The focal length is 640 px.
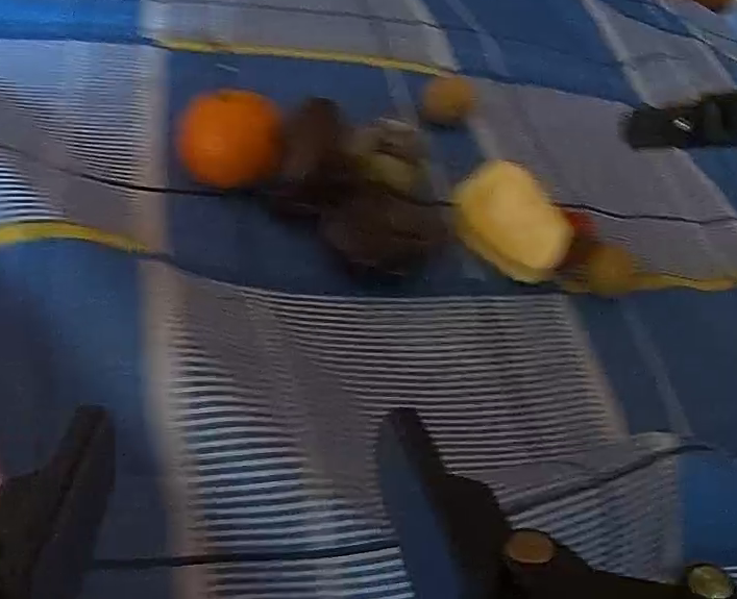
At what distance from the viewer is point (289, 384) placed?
200 millimetres

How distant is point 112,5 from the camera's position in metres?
0.31

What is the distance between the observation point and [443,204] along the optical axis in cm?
29.1

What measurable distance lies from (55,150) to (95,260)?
3.21 inches

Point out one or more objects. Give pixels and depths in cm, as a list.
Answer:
- small tan ball [450,97]: 31.7 cm

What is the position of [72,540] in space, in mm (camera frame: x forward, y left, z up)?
(81, 41, -36)

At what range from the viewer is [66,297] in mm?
184

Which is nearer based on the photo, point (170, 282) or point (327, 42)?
point (170, 282)

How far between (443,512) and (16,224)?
0.568ft

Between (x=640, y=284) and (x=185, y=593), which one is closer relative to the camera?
(x=185, y=593)

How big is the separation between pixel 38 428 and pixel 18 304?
4.1 cm

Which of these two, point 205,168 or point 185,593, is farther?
point 205,168

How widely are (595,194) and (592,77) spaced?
0.13 metres

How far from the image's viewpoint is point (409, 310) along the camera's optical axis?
0.814 feet

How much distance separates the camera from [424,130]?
0.32 m

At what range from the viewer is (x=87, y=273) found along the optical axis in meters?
0.19

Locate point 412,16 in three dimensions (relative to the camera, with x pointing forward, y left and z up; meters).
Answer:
(0.393, -0.034, 0.184)

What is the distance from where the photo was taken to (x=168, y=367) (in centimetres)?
17.7
